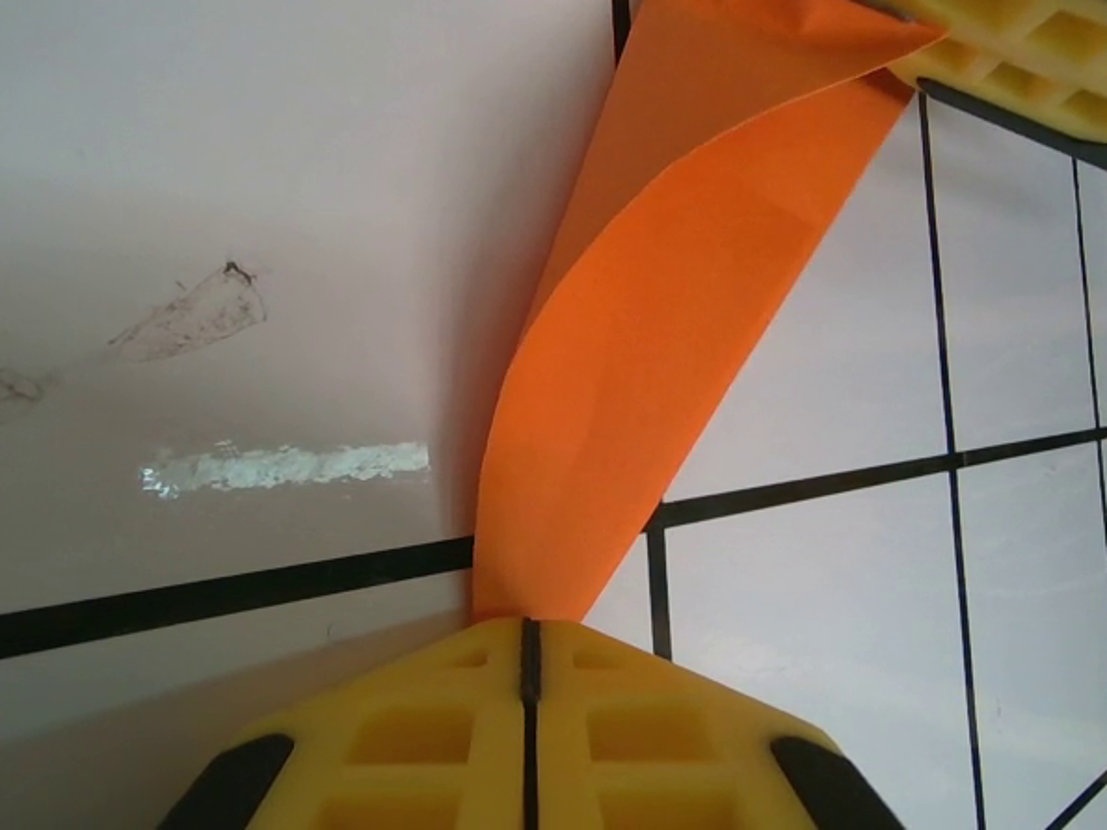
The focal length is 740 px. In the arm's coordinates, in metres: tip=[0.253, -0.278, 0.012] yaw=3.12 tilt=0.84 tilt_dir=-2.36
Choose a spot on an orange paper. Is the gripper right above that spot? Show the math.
Orange paper: pixel (750, 112)
Where the gripper would land: (511, 648)
Offset right in the picture ≈ 0.024 m
Offset up in the picture ≈ 0.073 m
Picture right, in the arm's axes = (cos(yaw), sin(yaw)) = (cos(3.12), sin(3.12)) = (-1.000, 0.022)
Picture up, in the arm's axes = (-sin(yaw), cos(yaw)) = (-0.022, -1.000)
Move = offset right × picture right + offset up × picture up = 0.024 × (-1.000, 0.022) + 0.073 × (-0.022, -1.000) = (-0.026, -0.072) m
Goal = tip + move = (0.253, -0.278) + (-0.026, -0.072) = (0.227, -0.350) m
Distance to move = √((-0.026)² + (-0.072)²) = 0.077 m
Lined up (within 0.02 m)? 0.077 ≥ 0.02, so no
